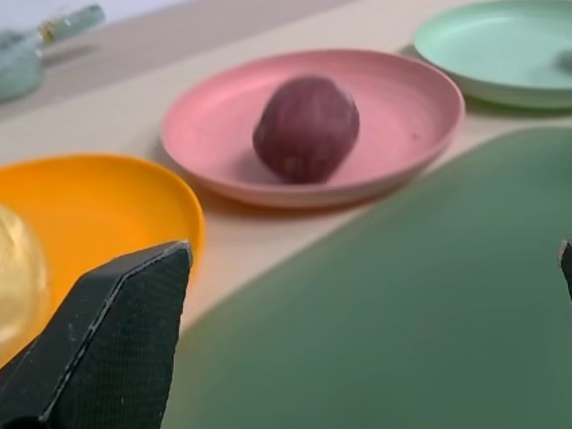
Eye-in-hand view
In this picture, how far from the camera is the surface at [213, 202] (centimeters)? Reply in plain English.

The camera is separated from the surface at [213, 202] by 31.0 cm.

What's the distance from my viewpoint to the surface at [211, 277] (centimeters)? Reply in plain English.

In this image, the depth of the surface at [211, 277] is roughly 26.1 cm.

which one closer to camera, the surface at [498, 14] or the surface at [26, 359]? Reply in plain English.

Of the surface at [26, 359] and the surface at [498, 14], the one nearer the lens is the surface at [26, 359].

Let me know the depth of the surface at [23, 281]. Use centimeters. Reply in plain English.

In camera coordinates, the surface at [23, 281] has a depth of 21.7 cm.

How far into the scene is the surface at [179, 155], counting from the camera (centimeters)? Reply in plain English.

The camera is separated from the surface at [179, 155] by 33.4 cm.

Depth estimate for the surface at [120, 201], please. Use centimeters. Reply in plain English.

The z-distance from the camera to the surface at [120, 201] is 31.4 cm.

